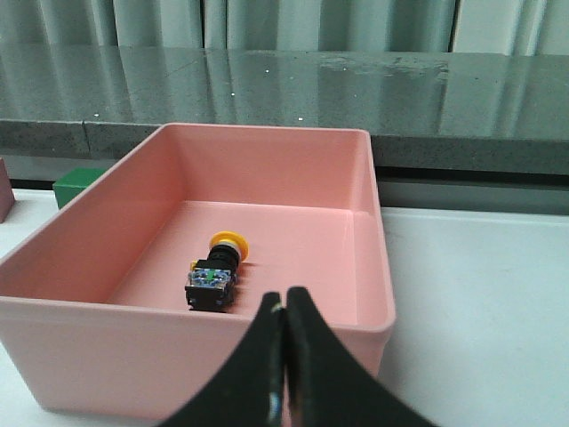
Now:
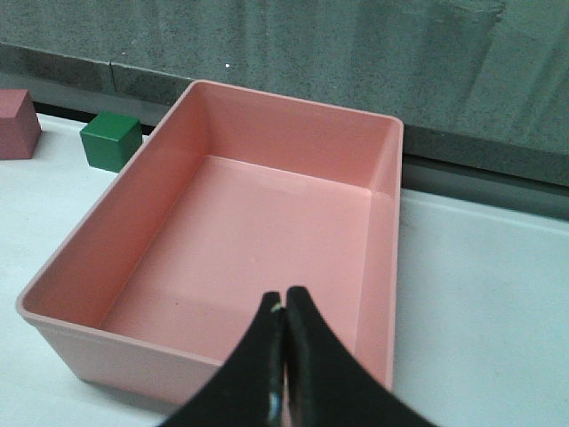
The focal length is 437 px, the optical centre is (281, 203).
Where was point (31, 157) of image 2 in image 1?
[4, 220]
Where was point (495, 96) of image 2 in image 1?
[452, 112]
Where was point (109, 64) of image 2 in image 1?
[82, 123]
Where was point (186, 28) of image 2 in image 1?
[156, 96]
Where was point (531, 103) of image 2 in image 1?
[487, 114]
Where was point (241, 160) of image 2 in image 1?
[218, 200]
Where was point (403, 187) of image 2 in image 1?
[382, 203]
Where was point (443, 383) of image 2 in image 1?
[461, 368]
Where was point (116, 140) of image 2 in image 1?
hidden
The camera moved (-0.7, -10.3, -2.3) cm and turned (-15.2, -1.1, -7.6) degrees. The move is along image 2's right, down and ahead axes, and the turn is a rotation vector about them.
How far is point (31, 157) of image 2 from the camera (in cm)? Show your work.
Same point in image 1: (4, 220)
Lens distortion: small
With the camera's turn undone = (4, 220) rotated by (15.2, 1.1, 7.6) degrees = (14, 65)
Shift in y = 65 - 157 = -92 px
Pixels from centre = 65 - 203 = -138 px
Depth = (focal length × move down - pixels from centre × move ahead) / shift = (437 × (-10.3) - (-138) × (-2.3)) / (-92) = (-4501.1 - 317.4) / (-92) = -4818.5 / (-92) = 52.4 cm
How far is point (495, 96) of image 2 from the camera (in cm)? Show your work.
Same point in image 1: (452, 112)
Lens distortion: small
With the camera's turn undone = (452, 112) rotated by (15.2, 1.1, 7.6) degrees = (498, 7)
Shift in y = 7 - 96 = -89 px
Pixels from centre = 7 - 203 = -196 px
Depth = (focal length × move down - pixels from centre × move ahead) / shift = (437 × (-10.3) - (-196) × (-2.3)) / (-89) = (-4501.1 - 450.8) / (-89) = -4951.9 / (-89) = 55.6 cm
